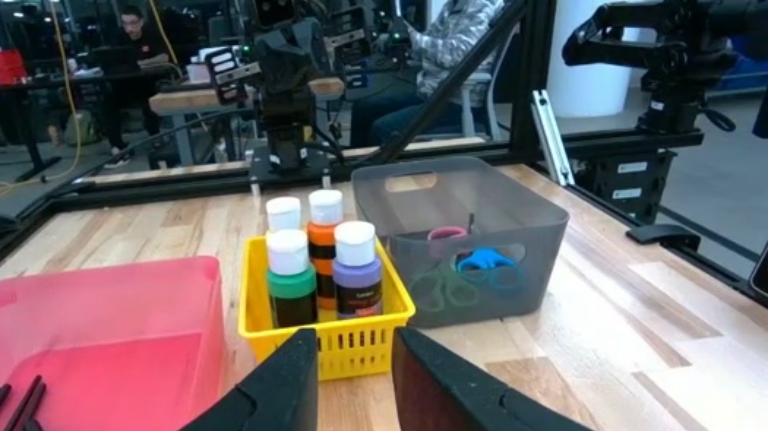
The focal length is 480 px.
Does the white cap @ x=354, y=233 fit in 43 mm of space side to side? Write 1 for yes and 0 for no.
1

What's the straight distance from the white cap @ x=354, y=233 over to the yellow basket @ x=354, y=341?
71 mm.

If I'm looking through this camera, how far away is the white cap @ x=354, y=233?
311 mm.

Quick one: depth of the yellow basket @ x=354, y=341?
312 mm.

